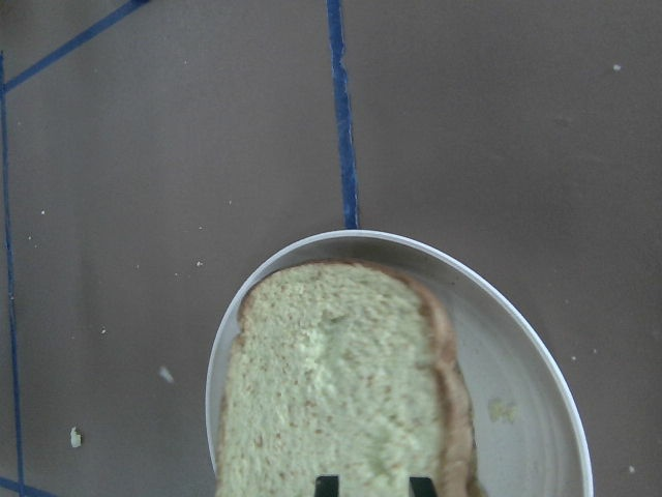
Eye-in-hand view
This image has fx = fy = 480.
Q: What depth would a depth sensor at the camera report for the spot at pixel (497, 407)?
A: 21.2 centimetres
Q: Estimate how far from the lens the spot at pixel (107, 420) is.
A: 39.2 centimetres
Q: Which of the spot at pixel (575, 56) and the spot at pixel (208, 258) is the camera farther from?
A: The spot at pixel (208, 258)
